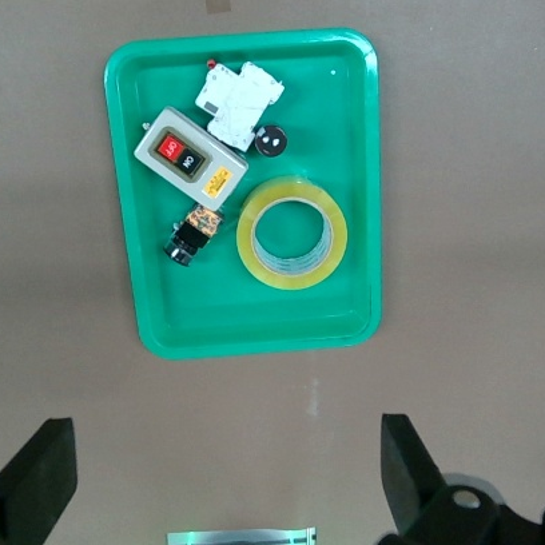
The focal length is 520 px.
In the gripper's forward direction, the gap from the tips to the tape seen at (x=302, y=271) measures 37.0 cm.
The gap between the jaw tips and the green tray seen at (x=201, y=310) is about 42.5 cm.
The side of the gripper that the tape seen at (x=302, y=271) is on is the right.
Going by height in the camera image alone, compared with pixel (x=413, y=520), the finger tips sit higher.
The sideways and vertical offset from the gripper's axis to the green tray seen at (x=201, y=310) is 6.1 cm left and 6.5 cm down.
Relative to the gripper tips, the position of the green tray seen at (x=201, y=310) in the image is higher.
